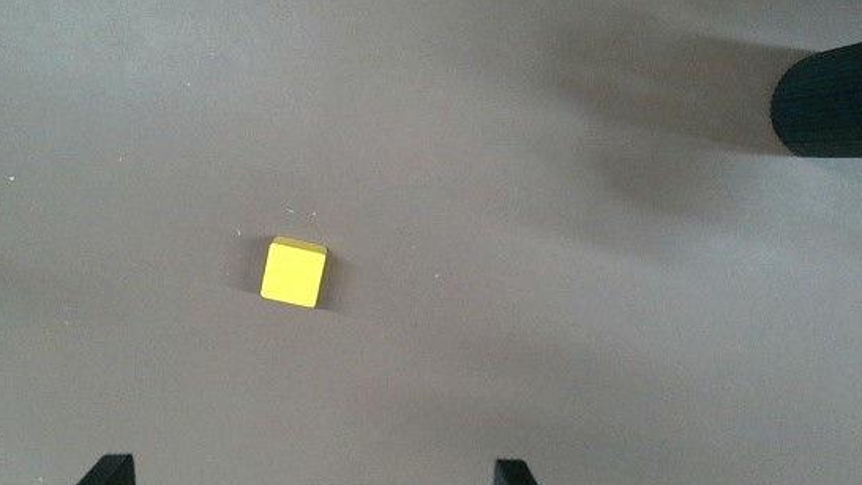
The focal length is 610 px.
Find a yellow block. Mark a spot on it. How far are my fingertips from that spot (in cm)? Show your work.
Where the fingertips would meet: pixel (320, 474), depth ≈ 16.4 cm
Yellow block: pixel (296, 264), depth ≈ 54.2 cm
Forward = object depth − fingertip depth = 54.2 − 16.4 = 37.8 cm
Right of the fingertips ≈ -4.7 cm
Down from the fingertips ≈ -4.9 cm
Straight-line distance = √(forward² + right² + down²) = √(37.8² + (-4.7)² + (-4.9)²) = 38.4 cm
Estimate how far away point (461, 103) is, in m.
0.567
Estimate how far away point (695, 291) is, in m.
0.595
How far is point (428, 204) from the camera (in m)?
0.582
